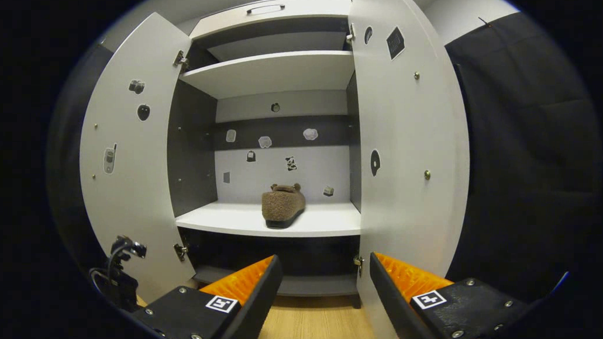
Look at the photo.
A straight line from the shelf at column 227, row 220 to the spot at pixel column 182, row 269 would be 25.8cm long.
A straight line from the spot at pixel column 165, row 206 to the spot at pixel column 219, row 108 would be 48.7cm long.
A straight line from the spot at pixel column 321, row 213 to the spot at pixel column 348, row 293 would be 28.9cm long.
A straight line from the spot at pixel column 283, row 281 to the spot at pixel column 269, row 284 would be 46.5cm long.
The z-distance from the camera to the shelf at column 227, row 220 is 48.5cm.
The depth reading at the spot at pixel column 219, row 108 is 69.1cm.
